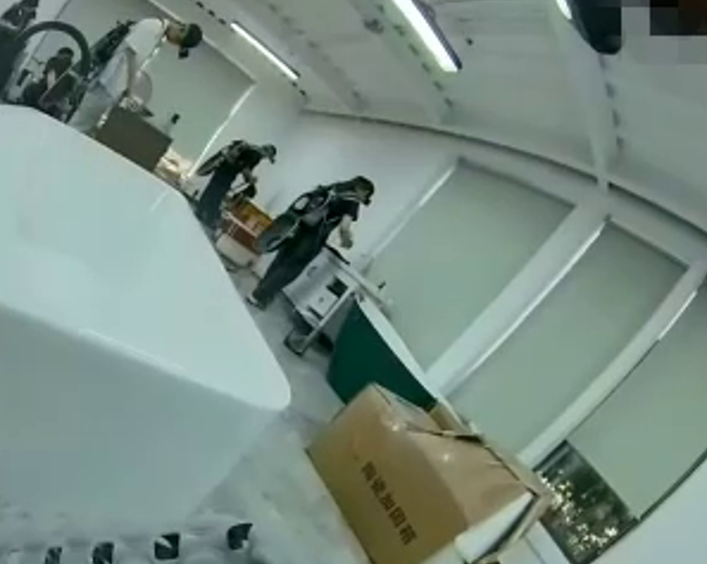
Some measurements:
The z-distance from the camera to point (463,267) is 3.57 metres.
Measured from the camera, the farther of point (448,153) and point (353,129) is point (353,129).
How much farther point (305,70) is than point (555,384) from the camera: 2.60 metres.
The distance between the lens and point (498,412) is 2.73 metres.
